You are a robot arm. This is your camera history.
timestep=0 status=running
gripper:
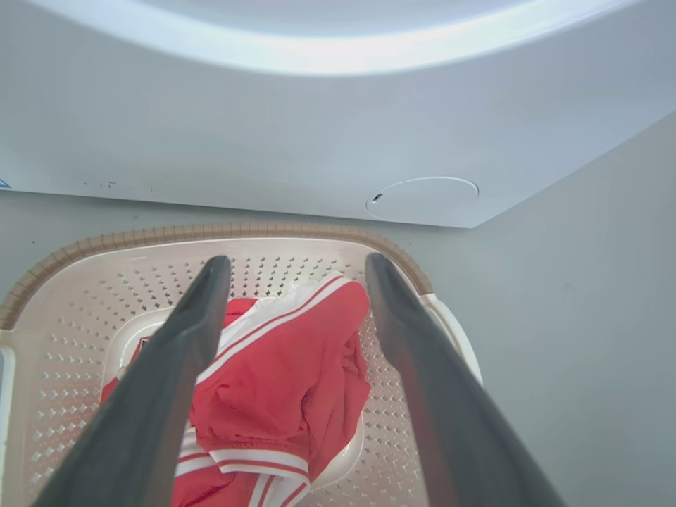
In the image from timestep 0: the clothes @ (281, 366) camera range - 26.3 centimetres
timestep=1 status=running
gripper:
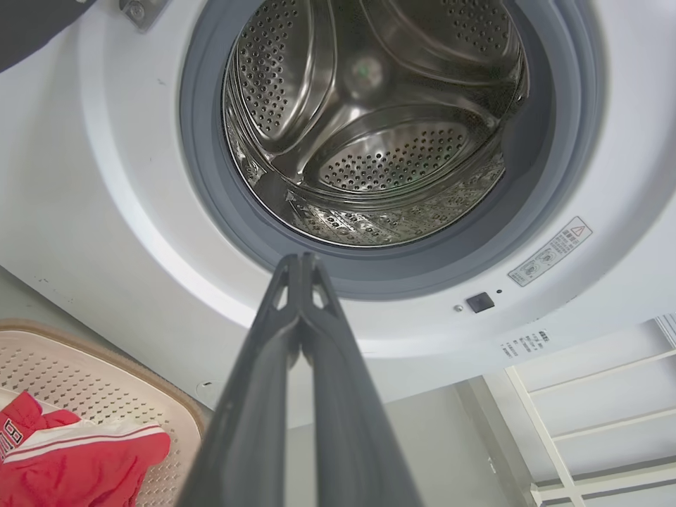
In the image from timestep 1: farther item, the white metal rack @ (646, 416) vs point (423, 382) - the white metal rack @ (646, 416)
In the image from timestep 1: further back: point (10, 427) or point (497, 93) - point (497, 93)
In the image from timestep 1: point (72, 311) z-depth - 44.6 centimetres
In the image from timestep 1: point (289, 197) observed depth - 71.5 centimetres
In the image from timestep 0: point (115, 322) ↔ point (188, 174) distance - 15.6 centimetres
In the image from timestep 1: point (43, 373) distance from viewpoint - 35.9 centimetres
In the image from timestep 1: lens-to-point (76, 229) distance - 35.3 centimetres
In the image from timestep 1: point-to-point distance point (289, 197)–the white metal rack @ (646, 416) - 260.9 centimetres
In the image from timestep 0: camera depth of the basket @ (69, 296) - 23.2 centimetres
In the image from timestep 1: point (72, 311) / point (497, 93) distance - 74.8 centimetres
